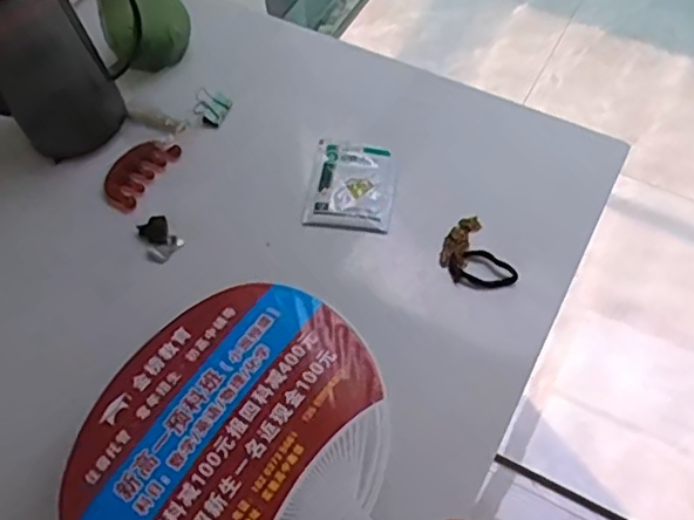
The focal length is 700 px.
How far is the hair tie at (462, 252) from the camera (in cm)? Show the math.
Opposite edges: (459, 219), (507, 287)
Real span ≈ 7.1 cm
Span in pixels = √((507 - 459)² + (287 - 219)²) = 83 px
Depth = focal length × real span / span in pixels = 700 × 7.1 / 83 = 59.9 cm
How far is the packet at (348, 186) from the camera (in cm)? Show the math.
Opposite edges: (309, 182), (394, 191)
Real span ≈ 7.8 cm
Span in pixels = √((394 - 309)² + (191 - 182)²) = 85 px
Depth = focal length × real span / span in pixels = 700 × 7.8 / 85 = 64.2 cm
